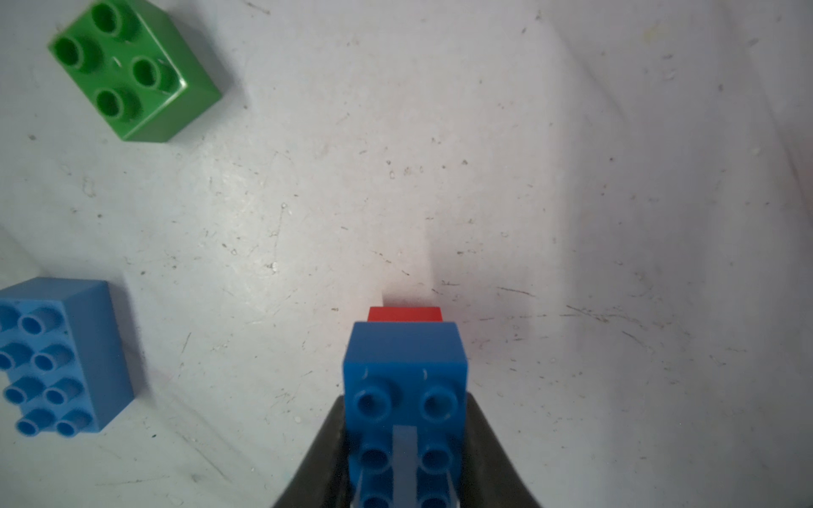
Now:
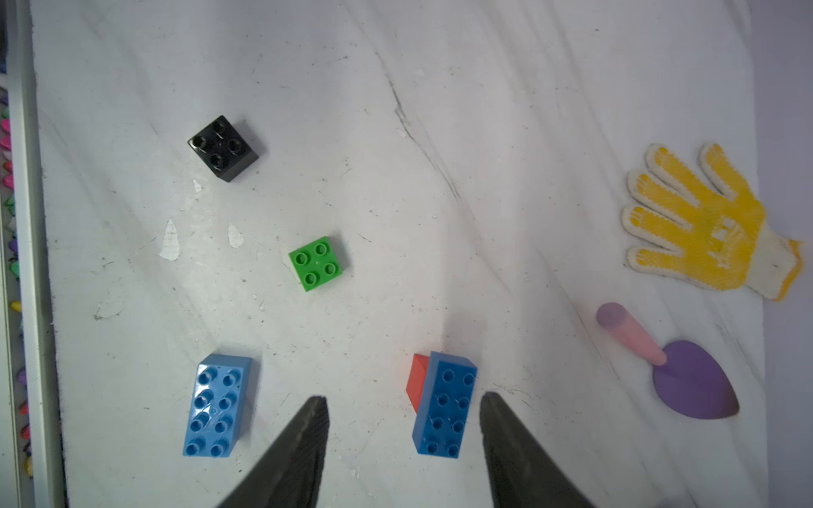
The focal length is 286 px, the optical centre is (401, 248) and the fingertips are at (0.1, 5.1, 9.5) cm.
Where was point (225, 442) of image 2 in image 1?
[82, 413]
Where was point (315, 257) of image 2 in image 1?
[105, 46]
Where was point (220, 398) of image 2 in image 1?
[37, 352]
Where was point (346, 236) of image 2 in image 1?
[210, 8]
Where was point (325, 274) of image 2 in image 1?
[144, 89]
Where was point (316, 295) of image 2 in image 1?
[183, 156]
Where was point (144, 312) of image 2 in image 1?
out of view
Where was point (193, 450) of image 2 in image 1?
[30, 428]
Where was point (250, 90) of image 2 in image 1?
out of view
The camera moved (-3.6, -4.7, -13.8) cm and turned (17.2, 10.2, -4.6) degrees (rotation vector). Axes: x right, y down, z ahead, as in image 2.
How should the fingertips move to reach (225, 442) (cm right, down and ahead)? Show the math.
Match in image 1: (82, 413)
Lens distortion: small
Corrected for the turn = (82, 413) rotated by (-17.2, -10.2, 4.6) degrees = (-240, 599)
Disparity in x = -240 - 225 = -465 px
Pixels from centre = -240 - 401 = -641 px
Depth = (focal length · move right - pixels from centre · move ahead) / disparity = (286 · (-3.6) - (-641) · (-13.8)) / (-465) = (-1029.6 - 8845.8) / (-465) = -9875.4 / (-465) = 21.2 cm
Right of the camera ≈ -13.1 cm
Down from the camera ≈ 13.4 cm
Offset = (right, down, depth) - fingertips = (-13.1, 13.4, 21.2) - (0.1, 5.1, 9.5) = (-13.2, 8.3, 11.7) cm
Between the fingers? no
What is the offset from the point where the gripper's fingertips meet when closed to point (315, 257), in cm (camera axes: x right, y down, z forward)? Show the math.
Match in image 1: (105, 46)
Lens distortion: small
Corrected for the turn = (105, 46) rotated by (-17.2, -10.2, 4.6) degrees = (63, 104)
Disparity in x = 63 - 315 = -252 px
Pixels from centre = 63 - 401 = -338 px
Depth = (focal length · move right - pixels from centre · move ahead) / disparity = (286 · (-3.6) - (-338) · (-13.8)) / (-252) = (-1029.6 - 4664.4) / (-252) = -5694 / (-252) = 22.6 cm
Right of the camera = (x - centre x) · depth / focal length = (315 - 401) · 22.6 / 286 = -6.8 cm
Down from the camera = (y - centre y) · depth / focal length = (257 - 248) · 22.6 / 286 = 0.7 cm
Offset = (right, down, depth) - fingertips = (-6.8, 0.7, 22.6) - (0.1, 5.1, 9.5) = (-6.9, -4.4, 13.1) cm
Between the fingers? no
